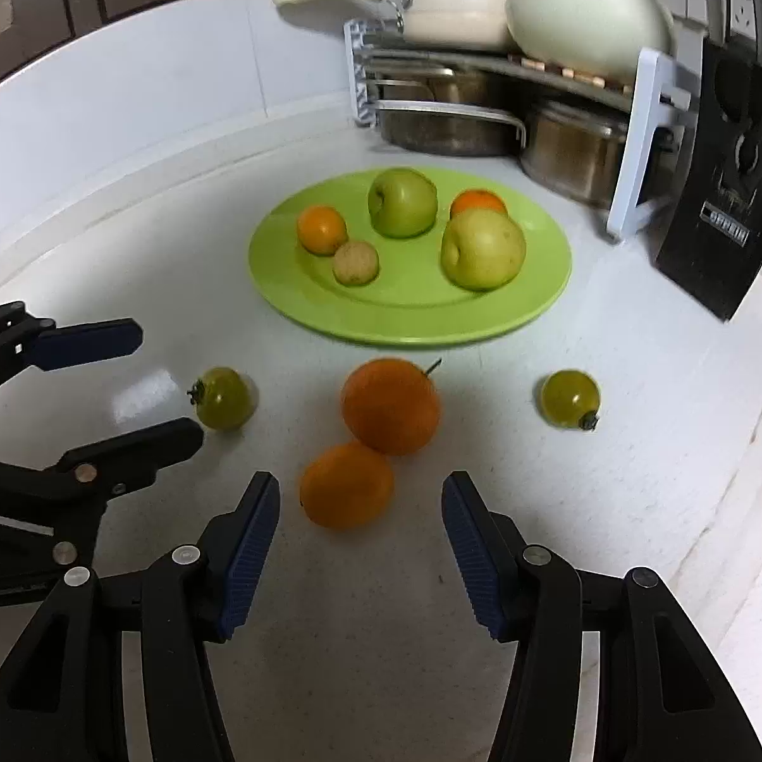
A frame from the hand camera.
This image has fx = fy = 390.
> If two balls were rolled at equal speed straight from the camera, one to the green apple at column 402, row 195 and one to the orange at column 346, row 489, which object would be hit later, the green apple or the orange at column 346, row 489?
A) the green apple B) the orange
A) the green apple
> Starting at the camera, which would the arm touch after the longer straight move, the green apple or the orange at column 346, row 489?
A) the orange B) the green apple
B) the green apple
